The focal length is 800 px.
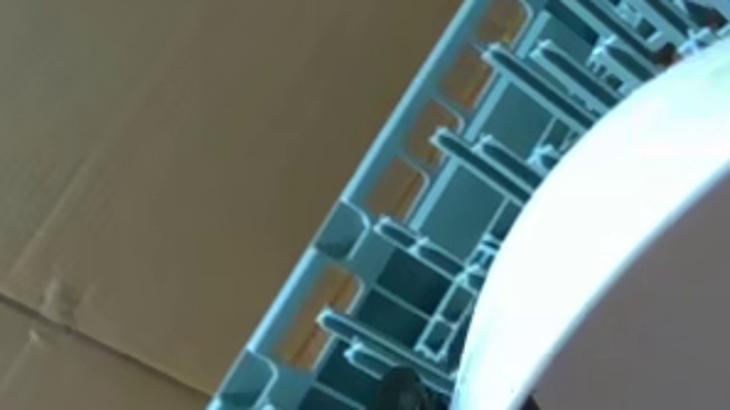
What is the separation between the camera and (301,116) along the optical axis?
2.036ft

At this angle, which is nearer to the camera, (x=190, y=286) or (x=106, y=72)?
(x=106, y=72)

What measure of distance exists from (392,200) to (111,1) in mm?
263

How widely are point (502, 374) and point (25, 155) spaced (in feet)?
1.862

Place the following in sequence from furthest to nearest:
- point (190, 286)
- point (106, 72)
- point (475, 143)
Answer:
point (190, 286) → point (106, 72) → point (475, 143)

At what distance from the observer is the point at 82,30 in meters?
0.569

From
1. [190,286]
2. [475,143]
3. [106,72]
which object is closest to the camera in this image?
[475,143]

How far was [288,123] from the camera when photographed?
0.620 metres

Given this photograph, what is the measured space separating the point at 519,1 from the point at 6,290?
0.413 metres

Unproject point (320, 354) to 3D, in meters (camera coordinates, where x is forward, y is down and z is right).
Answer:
(0.454, 0.081, -0.023)

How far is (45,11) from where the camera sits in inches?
22.05

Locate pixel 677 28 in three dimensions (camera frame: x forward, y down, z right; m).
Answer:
(0.375, -0.087, 0.154)

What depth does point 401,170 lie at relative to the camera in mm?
455

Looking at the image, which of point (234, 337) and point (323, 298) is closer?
point (323, 298)

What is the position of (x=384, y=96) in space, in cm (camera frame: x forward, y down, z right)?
(63.3, -8.7, 1.7)

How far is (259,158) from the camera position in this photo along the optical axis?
2.037 feet

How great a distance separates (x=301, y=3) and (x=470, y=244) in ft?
0.814

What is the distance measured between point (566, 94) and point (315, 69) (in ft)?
0.822

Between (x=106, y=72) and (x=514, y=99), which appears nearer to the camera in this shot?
(x=514, y=99)

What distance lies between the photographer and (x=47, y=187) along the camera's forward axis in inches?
23.17

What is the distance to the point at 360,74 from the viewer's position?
2.047 ft

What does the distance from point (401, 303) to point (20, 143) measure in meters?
0.302

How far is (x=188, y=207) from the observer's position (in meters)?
0.615
